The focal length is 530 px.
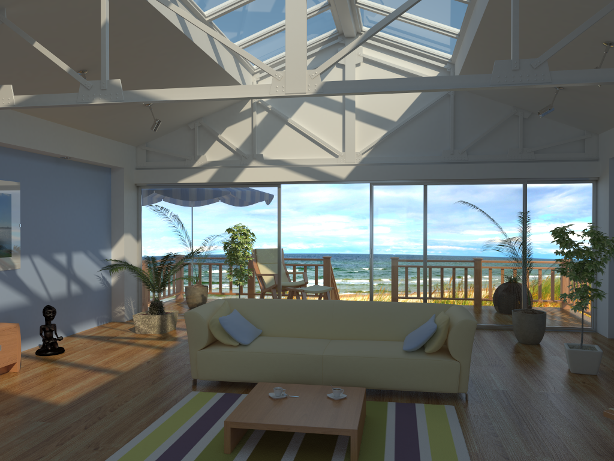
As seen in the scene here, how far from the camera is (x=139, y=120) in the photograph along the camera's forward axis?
698 centimetres

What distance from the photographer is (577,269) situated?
194 inches

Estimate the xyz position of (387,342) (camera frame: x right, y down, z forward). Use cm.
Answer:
(70, 98, 467)

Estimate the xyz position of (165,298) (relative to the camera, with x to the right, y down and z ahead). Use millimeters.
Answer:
(-2111, 1018, 7951)

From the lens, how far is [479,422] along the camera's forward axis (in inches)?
147

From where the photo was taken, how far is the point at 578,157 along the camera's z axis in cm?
688

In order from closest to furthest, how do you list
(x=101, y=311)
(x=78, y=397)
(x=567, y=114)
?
(x=78, y=397)
(x=567, y=114)
(x=101, y=311)

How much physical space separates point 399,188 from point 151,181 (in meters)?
3.61

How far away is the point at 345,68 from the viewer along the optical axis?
7.44 m

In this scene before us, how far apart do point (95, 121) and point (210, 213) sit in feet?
6.85

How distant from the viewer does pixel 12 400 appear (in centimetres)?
421

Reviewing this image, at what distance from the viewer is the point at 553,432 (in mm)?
3557

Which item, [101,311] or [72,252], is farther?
[101,311]

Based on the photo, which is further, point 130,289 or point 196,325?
point 130,289

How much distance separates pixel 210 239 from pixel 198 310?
129 inches

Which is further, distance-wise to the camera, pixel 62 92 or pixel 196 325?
pixel 62 92

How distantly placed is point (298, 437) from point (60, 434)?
1.58 m

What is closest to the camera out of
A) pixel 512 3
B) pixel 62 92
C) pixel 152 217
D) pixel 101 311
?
pixel 512 3

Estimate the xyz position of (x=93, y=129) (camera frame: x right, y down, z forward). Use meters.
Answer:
(-2.68, -1.27, 6.67)

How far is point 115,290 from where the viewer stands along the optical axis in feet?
25.0

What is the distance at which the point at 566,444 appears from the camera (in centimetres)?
336

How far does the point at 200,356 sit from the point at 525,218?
470 cm

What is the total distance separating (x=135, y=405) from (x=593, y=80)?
388cm
